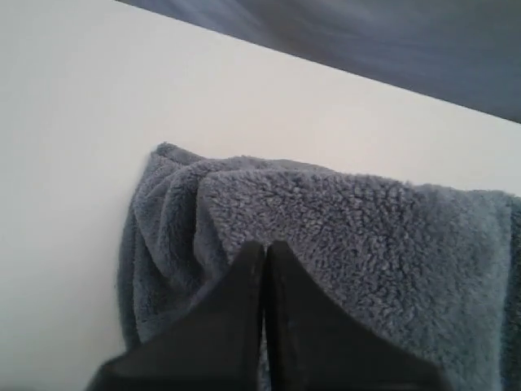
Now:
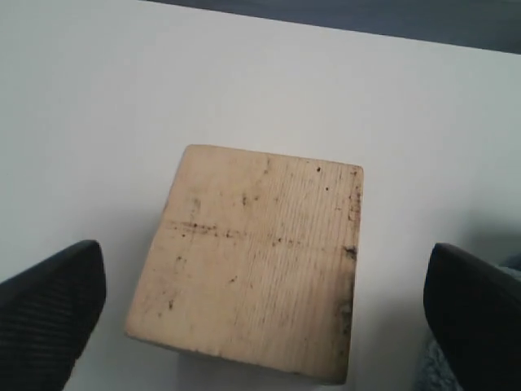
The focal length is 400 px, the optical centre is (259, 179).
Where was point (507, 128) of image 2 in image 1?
out of view
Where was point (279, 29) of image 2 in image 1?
[373, 86]
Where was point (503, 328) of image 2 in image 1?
on the gripper
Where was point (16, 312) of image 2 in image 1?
on the gripper
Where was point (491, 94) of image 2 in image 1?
out of view
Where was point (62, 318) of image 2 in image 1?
on the gripper
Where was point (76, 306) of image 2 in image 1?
on the gripper
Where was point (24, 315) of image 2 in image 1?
on the gripper
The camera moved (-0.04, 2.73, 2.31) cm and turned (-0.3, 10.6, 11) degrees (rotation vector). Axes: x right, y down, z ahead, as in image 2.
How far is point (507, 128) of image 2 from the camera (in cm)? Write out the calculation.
Same point in image 1: out of view, so can't triangulate
Depth by eye ≈ 24.7 cm
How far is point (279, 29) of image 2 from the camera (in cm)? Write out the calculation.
Same point in image 1: (373, 86)
Lens distortion: small
Without the rotation = (373, 86) rotated by (0.3, -10.6, -11) degrees = (277, 74)
Disparity in y = 74 − 29 = 45 px
Pixels from centre = 74 − 179 = -105 px
Depth = (focal length × move down − pixels from centre × move ahead) ÷ disparity = (400 × 2.73 − (-105) × 2.31) ÷ 45 = (1092 − (-242.55)) ÷ 45 = 1334.55 ÷ 45 = 29.7 cm
